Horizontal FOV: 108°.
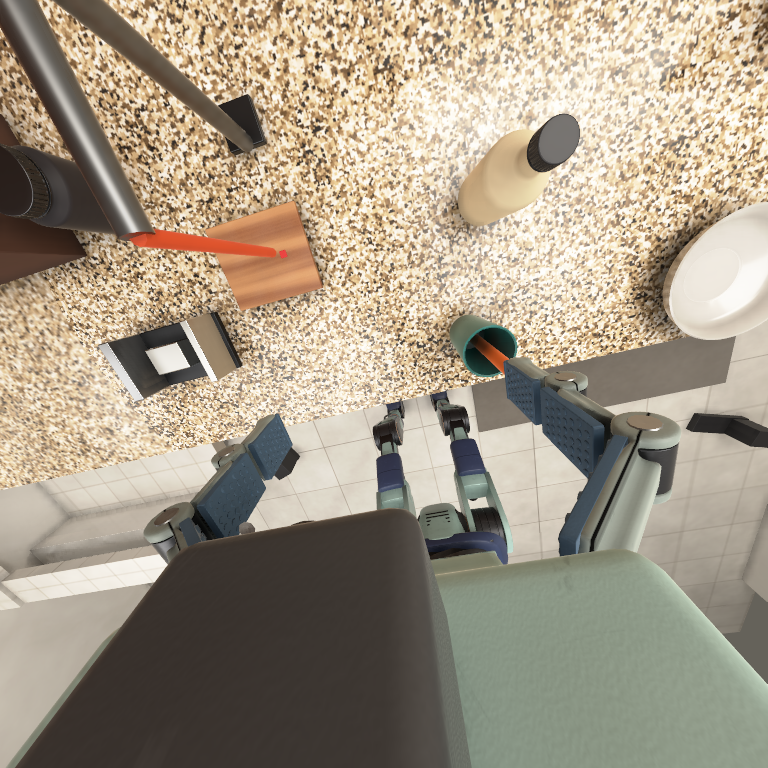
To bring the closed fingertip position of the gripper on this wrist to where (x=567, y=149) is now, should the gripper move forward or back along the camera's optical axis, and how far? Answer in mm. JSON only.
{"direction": "forward", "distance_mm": 45}

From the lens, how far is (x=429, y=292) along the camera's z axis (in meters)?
0.45

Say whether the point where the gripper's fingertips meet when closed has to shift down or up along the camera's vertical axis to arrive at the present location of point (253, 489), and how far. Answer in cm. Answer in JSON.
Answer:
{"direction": "down", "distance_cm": 3.9}

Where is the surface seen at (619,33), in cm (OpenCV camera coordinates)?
(28.1, -41.8, 33.2)

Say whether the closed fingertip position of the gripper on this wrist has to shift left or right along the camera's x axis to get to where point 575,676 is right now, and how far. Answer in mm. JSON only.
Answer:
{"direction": "right", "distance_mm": 17}

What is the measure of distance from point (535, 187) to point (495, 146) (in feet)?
0.19

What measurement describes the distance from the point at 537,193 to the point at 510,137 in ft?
0.19

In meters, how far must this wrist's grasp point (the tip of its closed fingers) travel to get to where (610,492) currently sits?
0.12

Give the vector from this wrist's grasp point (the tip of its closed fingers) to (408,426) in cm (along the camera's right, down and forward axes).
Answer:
(13.6, 23.0, 141.7)

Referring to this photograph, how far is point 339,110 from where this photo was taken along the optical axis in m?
0.36

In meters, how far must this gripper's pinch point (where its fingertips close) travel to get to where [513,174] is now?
0.26

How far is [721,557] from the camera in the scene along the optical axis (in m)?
1.93

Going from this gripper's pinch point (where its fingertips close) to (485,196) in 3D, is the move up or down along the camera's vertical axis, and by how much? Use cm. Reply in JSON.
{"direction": "up", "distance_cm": 21.5}

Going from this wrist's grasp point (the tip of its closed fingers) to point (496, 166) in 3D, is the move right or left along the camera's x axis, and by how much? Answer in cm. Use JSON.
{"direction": "right", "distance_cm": 10.7}

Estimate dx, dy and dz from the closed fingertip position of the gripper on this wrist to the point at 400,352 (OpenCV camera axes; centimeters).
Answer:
(2.5, -6.9, 31.9)

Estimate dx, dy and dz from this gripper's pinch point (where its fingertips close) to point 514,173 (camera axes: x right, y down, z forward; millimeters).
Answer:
(120, -213, 93)

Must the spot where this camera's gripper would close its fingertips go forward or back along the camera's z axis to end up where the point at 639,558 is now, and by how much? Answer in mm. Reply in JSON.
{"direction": "back", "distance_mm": 132}

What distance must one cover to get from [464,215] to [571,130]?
0.19 meters

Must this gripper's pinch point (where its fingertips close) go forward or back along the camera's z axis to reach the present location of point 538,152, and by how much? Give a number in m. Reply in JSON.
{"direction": "forward", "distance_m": 0.047}

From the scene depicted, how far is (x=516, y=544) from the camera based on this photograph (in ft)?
6.34
